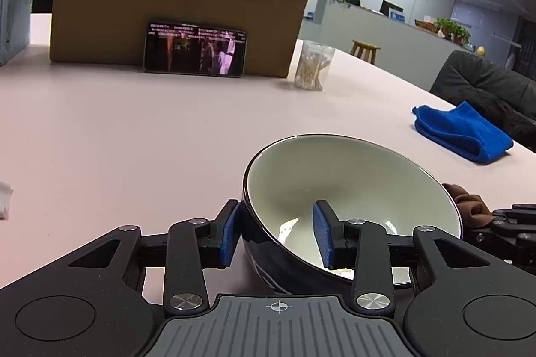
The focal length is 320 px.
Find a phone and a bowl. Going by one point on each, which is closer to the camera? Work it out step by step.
Phone: pixel (176, 48), depth ≈ 45.9 cm
Bowl: pixel (364, 179), depth ≈ 19.3 cm
Comparison: 19.3 < 45.9
Answer: bowl
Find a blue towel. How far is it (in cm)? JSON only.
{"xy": [440, 129], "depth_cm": 49.0}
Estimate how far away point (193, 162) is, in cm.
25.4
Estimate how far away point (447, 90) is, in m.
1.810
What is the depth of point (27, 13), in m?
0.408
